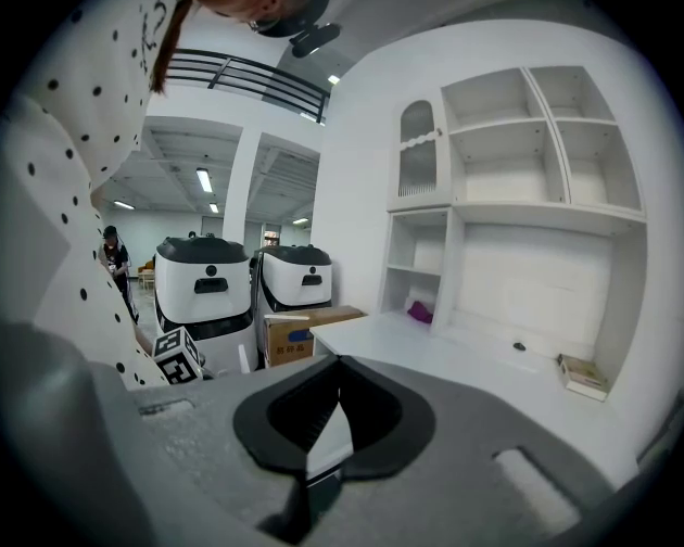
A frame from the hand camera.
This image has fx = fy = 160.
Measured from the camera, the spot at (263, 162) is 2.301 metres away.
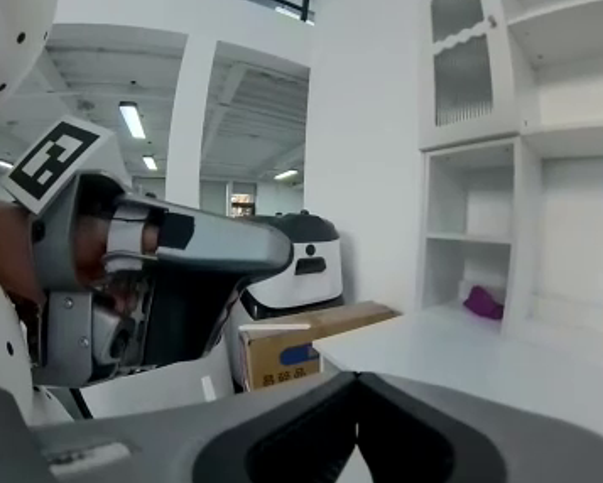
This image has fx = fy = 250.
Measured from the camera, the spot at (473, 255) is 0.744 metres away.
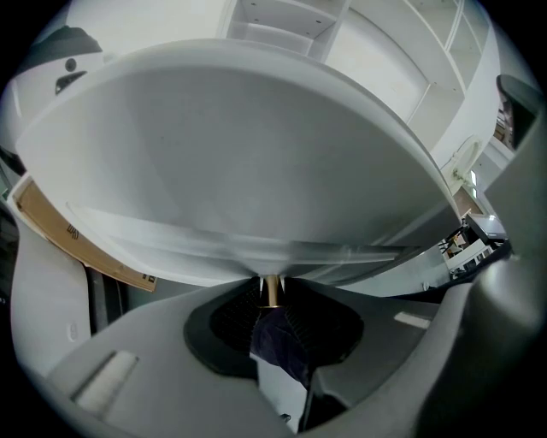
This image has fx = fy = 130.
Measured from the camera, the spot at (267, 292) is 0.093 metres away.
